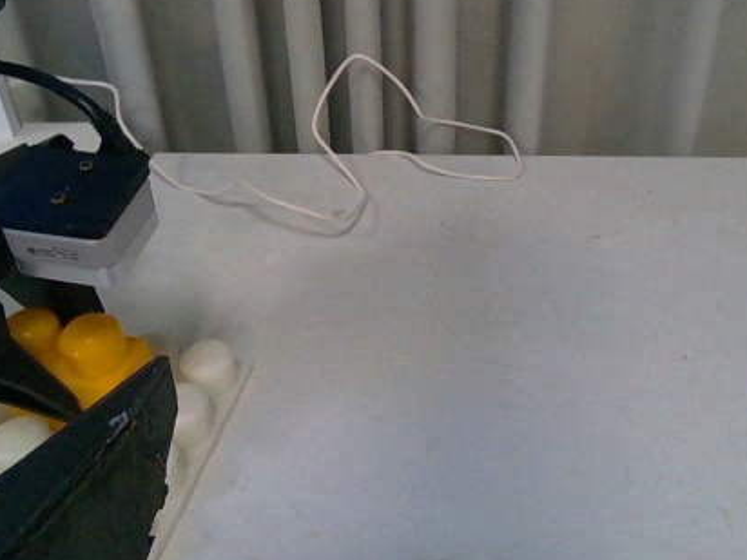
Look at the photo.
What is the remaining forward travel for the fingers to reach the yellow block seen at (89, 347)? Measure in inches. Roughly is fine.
approx. 6 inches
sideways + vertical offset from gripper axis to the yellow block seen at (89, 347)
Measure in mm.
left 136 millimeters and down 128 millimeters
